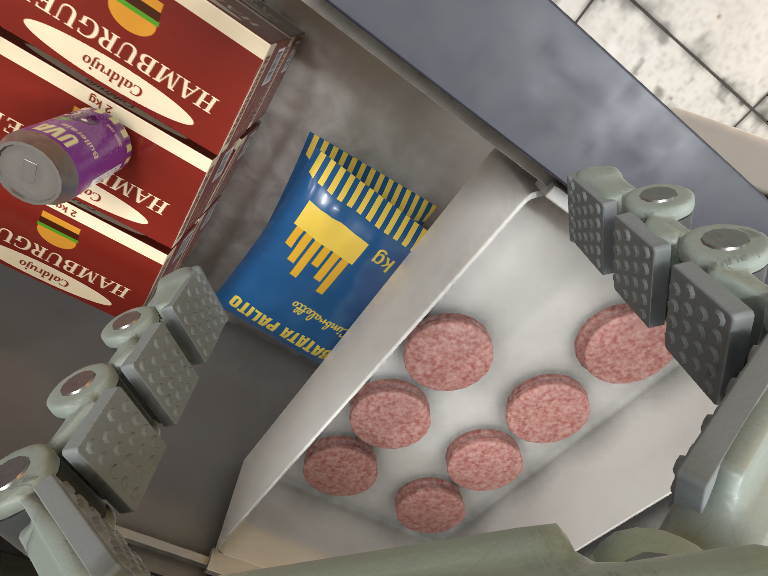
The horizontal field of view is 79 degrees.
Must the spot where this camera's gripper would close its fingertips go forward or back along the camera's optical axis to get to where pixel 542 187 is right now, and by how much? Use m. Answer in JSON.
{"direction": "forward", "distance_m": 0.163}

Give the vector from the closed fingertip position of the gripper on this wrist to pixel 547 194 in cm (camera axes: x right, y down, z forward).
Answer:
(10.7, -4.9, 15.3)

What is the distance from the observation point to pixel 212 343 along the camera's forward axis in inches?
5.81

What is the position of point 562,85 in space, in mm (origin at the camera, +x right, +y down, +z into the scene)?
(90, -102, 235)

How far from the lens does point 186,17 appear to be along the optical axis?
0.44 metres

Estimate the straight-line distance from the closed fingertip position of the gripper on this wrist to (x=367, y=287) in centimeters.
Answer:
51.3

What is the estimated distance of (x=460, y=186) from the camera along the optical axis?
29.36 inches

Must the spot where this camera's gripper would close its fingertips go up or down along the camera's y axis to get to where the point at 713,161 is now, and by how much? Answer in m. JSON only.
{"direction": "up", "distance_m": 0.057}

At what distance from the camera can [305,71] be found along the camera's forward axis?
0.66m

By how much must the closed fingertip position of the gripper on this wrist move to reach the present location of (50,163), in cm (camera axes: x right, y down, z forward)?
(-27.7, -9.2, 23.7)

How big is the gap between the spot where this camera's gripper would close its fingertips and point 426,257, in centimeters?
29.2

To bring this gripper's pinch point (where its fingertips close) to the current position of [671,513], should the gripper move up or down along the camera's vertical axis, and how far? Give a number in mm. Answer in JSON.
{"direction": "down", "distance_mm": 41}

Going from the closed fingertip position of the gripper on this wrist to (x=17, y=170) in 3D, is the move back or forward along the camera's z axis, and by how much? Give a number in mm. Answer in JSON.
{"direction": "forward", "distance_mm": 244}

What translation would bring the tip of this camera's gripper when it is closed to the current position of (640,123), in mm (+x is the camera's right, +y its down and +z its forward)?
(135, -75, 95)

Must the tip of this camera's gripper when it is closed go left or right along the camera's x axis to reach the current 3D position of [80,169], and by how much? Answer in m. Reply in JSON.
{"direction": "left", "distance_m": 0.267}

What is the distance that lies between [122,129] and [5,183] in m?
0.12

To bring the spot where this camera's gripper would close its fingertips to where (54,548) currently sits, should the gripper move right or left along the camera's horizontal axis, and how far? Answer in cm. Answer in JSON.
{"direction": "left", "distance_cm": 5.1}

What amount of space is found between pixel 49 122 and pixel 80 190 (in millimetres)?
63

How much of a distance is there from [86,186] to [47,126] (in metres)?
0.06

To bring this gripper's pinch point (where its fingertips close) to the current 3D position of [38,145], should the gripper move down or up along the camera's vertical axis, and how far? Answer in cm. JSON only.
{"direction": "up", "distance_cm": 10.6}
